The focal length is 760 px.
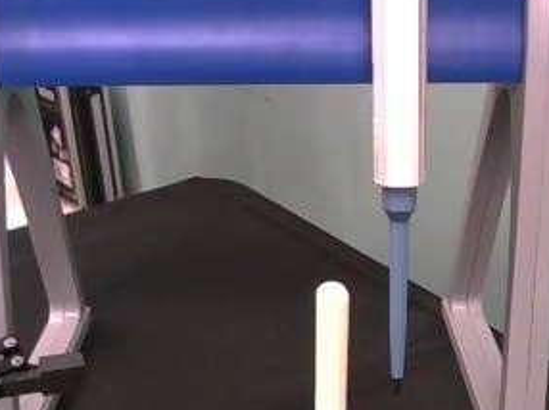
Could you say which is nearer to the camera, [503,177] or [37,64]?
[37,64]

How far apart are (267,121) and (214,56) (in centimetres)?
84.6

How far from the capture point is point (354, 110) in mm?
1019

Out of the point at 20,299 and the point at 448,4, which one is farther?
the point at 20,299

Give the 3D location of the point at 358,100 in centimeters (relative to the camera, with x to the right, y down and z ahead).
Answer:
(11.0, -13.8, 100.7)

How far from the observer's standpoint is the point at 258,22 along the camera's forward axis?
361 millimetres

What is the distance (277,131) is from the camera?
1.188 metres

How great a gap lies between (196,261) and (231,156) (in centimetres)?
71.4

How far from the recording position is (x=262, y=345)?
521mm

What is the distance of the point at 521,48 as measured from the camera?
1.191ft

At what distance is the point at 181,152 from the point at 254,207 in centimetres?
79.0

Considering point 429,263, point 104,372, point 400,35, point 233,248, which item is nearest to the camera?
point 400,35

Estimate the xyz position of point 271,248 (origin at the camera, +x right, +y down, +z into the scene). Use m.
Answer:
(-0.003, 0.037, 0.648)

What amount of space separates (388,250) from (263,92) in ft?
1.091

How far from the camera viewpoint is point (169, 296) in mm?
581

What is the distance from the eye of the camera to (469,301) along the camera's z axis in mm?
526

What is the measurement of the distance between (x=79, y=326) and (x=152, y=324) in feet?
0.180

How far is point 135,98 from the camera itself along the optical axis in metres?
1.598

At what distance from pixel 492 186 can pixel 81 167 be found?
1232mm

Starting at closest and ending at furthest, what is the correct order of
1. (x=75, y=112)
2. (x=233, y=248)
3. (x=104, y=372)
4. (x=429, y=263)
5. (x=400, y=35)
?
(x=400, y=35)
(x=104, y=372)
(x=233, y=248)
(x=429, y=263)
(x=75, y=112)

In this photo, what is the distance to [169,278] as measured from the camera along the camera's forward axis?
0.605m

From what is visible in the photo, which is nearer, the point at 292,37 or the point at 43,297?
the point at 292,37

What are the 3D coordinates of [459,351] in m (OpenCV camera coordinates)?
(0.121, 0.097, 0.494)
